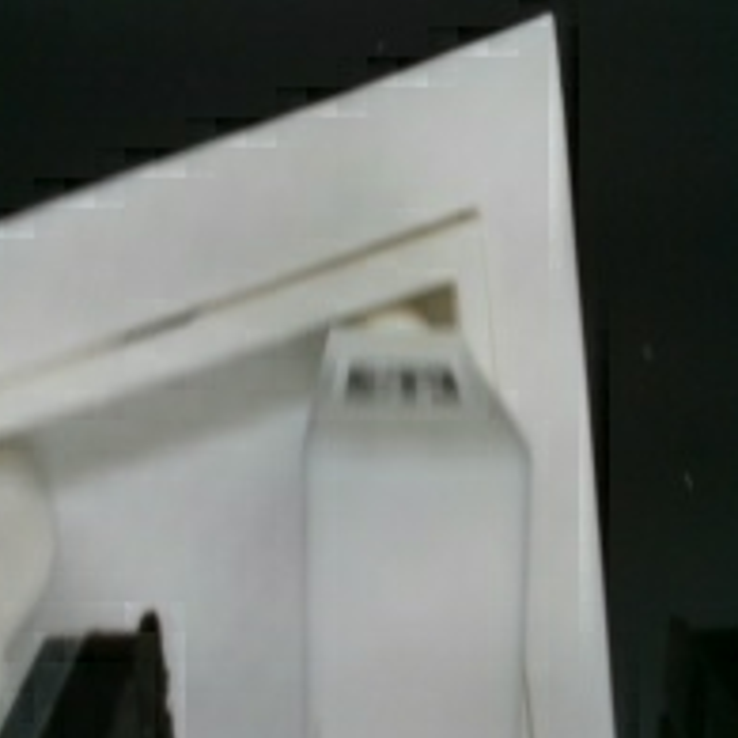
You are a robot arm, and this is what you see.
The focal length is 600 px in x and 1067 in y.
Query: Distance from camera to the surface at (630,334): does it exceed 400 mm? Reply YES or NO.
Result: NO
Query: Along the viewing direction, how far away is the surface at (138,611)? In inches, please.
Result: about 7.0 in
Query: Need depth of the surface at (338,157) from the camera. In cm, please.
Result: about 13.5 cm
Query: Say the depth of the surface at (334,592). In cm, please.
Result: about 8.2 cm
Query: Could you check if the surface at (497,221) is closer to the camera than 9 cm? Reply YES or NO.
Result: NO
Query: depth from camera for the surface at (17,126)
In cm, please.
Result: about 16.3 cm
